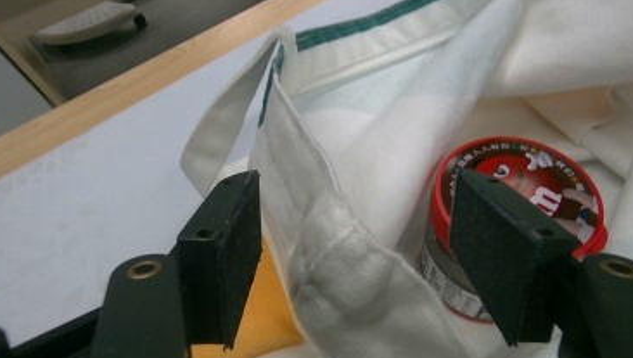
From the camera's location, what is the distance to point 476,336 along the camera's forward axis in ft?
0.616

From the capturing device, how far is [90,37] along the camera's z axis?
154.6 cm

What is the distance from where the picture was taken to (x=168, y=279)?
0.209ft

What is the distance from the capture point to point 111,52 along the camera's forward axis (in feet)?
5.123

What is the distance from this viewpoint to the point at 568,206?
144 mm

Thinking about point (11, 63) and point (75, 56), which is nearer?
point (11, 63)

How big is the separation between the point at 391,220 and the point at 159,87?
318 millimetres

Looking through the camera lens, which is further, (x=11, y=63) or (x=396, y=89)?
(x=11, y=63)

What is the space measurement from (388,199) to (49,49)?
1.993 meters

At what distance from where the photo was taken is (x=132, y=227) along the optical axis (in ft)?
0.852

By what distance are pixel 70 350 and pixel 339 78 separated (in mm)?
185

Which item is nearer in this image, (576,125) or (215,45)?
(576,125)

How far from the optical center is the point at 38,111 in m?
1.206

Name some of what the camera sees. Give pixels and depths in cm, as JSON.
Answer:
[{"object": "white bag", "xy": [402, 142], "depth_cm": 17.4}]

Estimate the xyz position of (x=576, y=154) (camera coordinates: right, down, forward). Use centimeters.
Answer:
(16.3, -1.5, 23.2)

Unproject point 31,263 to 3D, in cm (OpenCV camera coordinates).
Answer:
(-19.2, 5.7, 25.3)

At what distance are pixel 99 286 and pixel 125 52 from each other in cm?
158.0

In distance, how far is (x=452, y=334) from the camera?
84 millimetres
